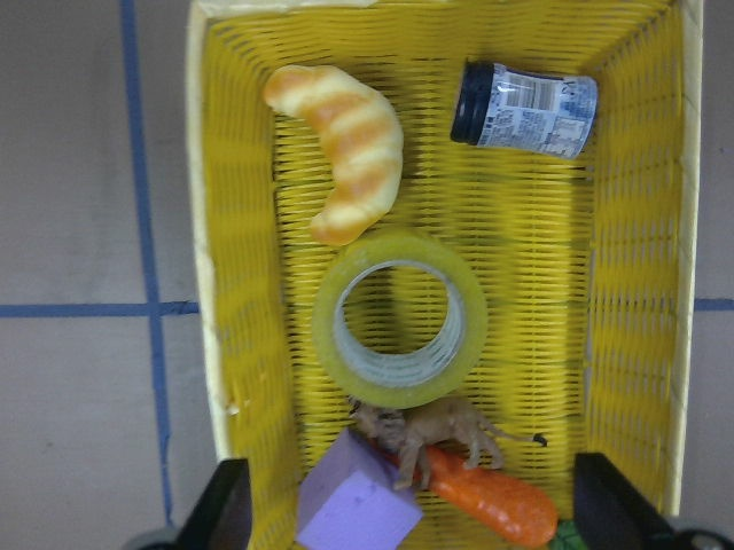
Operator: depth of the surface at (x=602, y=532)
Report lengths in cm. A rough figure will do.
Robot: 13 cm.
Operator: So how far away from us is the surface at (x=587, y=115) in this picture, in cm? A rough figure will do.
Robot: 30 cm.
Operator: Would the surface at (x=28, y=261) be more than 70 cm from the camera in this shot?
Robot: No.
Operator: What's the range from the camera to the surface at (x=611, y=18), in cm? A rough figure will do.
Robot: 30 cm.
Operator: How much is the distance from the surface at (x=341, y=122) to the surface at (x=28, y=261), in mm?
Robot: 253 mm.
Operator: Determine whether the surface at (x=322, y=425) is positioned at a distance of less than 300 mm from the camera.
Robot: No.
